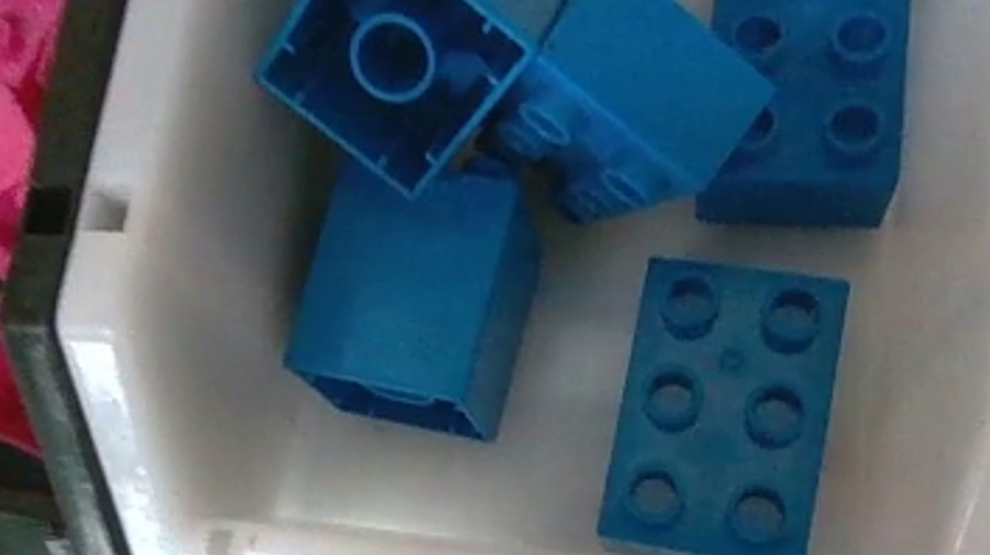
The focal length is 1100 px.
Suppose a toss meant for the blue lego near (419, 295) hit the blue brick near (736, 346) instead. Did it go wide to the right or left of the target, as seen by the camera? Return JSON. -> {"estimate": "right"}
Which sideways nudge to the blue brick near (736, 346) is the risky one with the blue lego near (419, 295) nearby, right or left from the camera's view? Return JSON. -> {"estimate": "left"}
